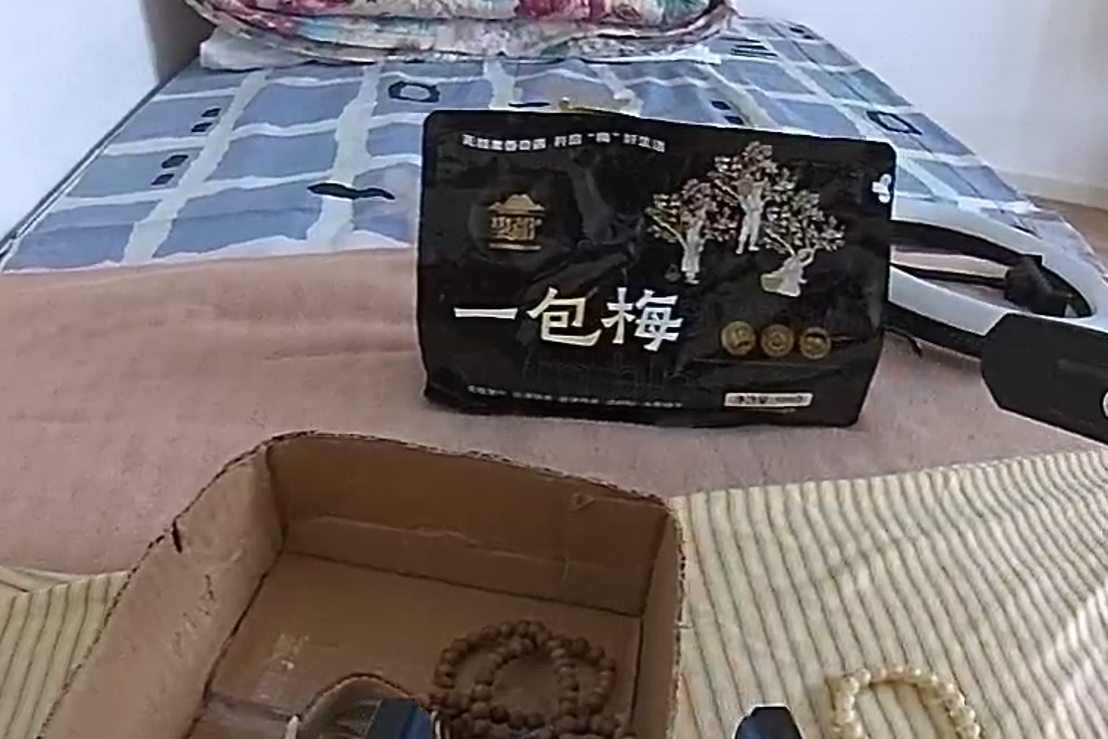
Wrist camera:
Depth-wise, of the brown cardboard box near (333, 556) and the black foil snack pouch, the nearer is the brown cardboard box.
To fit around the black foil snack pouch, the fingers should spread 15.0 cm.
